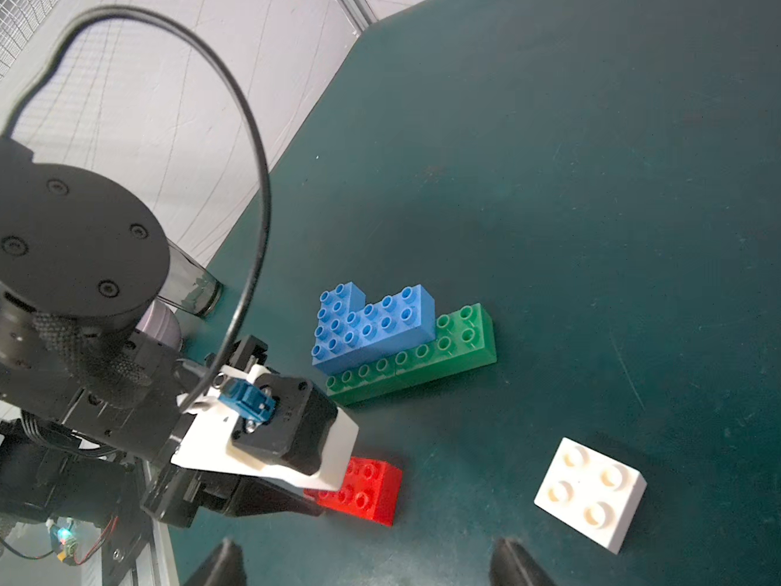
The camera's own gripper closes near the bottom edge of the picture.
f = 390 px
(1) i need the depth for the top blue brick located at (391, 326)
Answer in inches. Format: JSON
Solution: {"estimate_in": 10.4}
(2) In the photo, does the top blue brick located at (391, 326) appear to the left of the hand? Format: JSON
Solution: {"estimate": false}
